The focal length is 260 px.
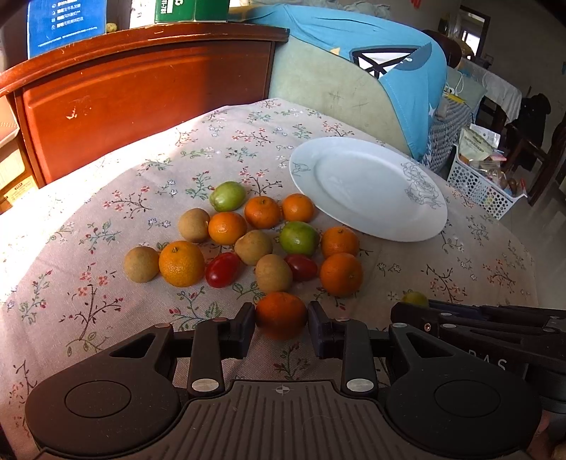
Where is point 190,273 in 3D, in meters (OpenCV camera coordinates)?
(-0.063, 0.020, 0.171)

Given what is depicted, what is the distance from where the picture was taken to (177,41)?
26.1cm

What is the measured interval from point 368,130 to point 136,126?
1.228ft

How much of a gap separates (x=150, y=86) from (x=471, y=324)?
0.427 meters

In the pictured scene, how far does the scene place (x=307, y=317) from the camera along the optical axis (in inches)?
5.77

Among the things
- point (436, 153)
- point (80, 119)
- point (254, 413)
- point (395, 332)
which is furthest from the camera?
point (436, 153)

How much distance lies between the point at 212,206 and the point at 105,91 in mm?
230

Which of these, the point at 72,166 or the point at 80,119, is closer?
the point at 80,119

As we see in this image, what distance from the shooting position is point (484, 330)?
8.4 cm

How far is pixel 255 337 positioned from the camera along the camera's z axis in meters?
0.165

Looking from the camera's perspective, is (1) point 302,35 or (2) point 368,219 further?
(1) point 302,35

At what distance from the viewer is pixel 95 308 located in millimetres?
154

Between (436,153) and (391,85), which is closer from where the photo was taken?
(391,85)

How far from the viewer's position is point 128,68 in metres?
0.245

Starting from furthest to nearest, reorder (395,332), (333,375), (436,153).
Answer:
(436,153), (333,375), (395,332)

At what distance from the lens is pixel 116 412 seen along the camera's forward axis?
1.70 inches

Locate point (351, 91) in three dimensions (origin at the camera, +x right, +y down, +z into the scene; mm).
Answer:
(117, -263, 388)

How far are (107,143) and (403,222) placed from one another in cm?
39.5

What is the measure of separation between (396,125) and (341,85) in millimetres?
120

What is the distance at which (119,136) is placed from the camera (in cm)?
30.1

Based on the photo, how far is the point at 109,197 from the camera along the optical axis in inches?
9.34

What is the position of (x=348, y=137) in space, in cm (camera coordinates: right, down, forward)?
(10.5, -17.3, 39.2)

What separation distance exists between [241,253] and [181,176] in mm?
146
